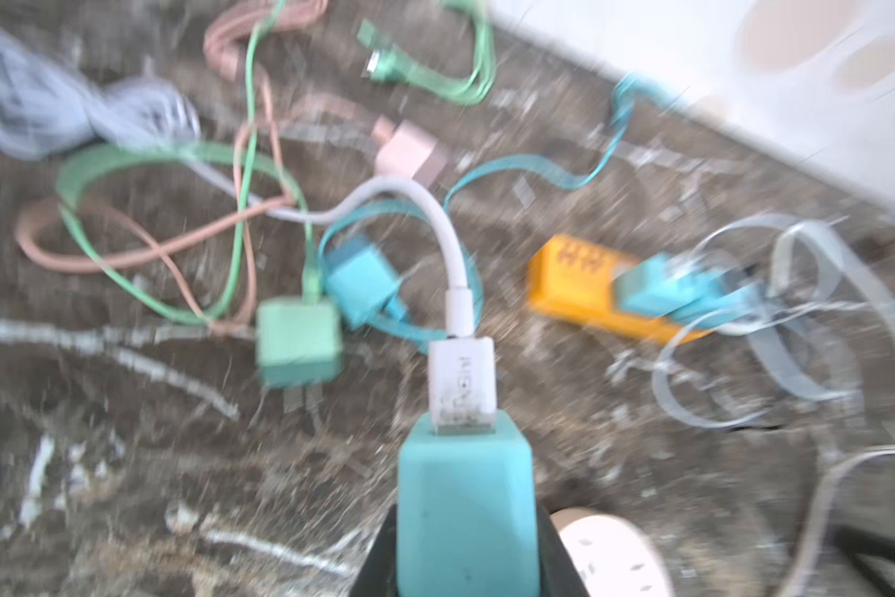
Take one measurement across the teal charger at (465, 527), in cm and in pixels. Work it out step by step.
Physical size ≈ 2.5 cm
Endpoints: (397, 527), (536, 527)
Apparent size = 536 − 397 = 139 px
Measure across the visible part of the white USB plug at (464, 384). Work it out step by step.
Physical size ≈ 1.4 cm
Endpoints: (429, 385), (496, 384)
Apparent size = √((496 − 429)² + (385 − 384)²) = 67 px
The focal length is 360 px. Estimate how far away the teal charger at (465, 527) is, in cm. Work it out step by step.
Depth = focal length × physical size ÷ apparent size = 360 × 2.5 ÷ 139 = 6.5 cm
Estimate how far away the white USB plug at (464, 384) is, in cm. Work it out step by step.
Depth = focal length × physical size ÷ apparent size = 360 × 1.4 ÷ 67 = 7.5 cm
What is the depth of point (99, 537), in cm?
18.9
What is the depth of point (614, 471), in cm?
28.3
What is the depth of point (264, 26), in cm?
30.6
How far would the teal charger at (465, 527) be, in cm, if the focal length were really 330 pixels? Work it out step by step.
Depth = focal length × physical size ÷ apparent size = 330 × 2.5 ÷ 139 = 5.9 cm
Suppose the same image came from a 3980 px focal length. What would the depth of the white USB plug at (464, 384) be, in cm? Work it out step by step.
Depth = focal length × physical size ÷ apparent size = 3980 × 1.4 ÷ 67 = 83.2 cm
